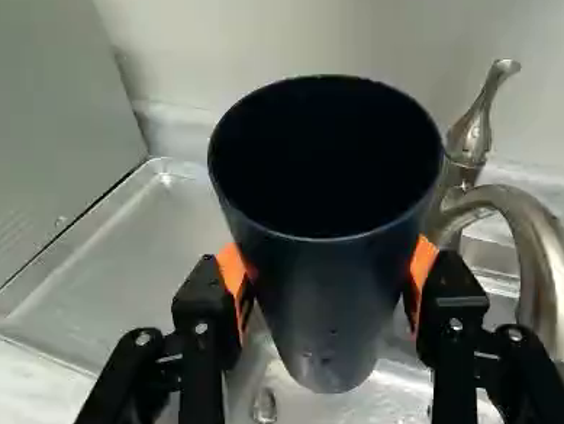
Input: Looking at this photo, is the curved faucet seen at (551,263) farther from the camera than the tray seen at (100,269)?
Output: No
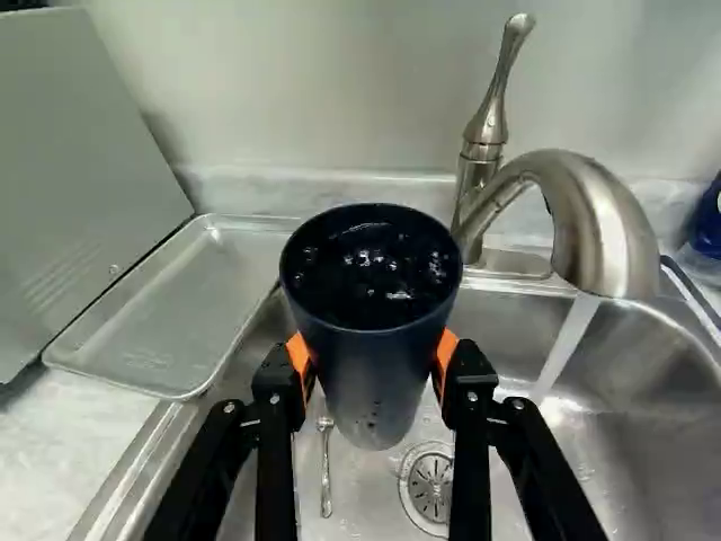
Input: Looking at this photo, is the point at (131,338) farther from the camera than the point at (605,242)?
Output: Yes
